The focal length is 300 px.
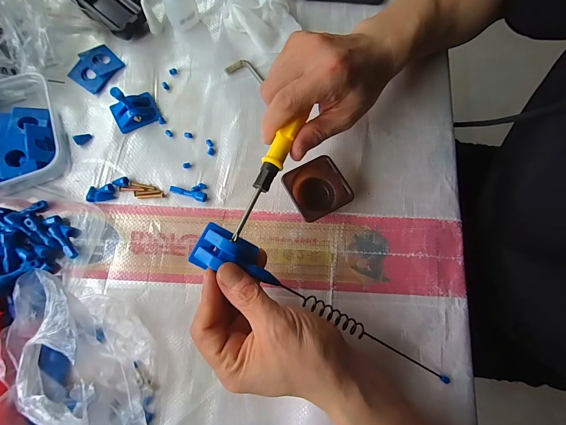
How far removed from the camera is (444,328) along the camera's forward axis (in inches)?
10.68

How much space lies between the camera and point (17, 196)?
309mm

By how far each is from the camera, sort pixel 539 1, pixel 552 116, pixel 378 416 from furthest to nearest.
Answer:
pixel 539 1
pixel 552 116
pixel 378 416

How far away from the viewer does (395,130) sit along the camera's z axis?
323 millimetres

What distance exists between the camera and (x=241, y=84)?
0.337 metres

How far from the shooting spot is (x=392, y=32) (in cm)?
26.5

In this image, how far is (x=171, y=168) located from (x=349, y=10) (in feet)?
0.933

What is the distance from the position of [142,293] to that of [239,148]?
173 mm

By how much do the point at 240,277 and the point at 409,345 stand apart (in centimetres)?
17.0

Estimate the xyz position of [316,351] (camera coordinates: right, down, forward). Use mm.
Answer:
(22, 93, 197)

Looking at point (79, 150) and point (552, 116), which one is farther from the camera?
point (79, 150)

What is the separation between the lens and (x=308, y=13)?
0.362 m

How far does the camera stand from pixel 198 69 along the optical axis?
1.116ft

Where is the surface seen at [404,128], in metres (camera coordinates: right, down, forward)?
(0.132, -0.090, 0.322)

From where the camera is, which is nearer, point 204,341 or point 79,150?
point 204,341

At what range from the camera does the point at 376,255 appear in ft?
0.935

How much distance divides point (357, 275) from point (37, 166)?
32.4cm

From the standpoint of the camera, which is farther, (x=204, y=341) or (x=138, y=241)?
(x=138, y=241)

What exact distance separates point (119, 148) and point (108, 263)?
0.119m

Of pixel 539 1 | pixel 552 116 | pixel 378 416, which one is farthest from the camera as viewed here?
pixel 539 1

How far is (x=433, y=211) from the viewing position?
0.296m

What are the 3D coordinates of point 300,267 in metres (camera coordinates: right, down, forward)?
(0.017, 0.053, 0.285)

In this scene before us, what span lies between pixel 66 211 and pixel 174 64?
0.196 metres
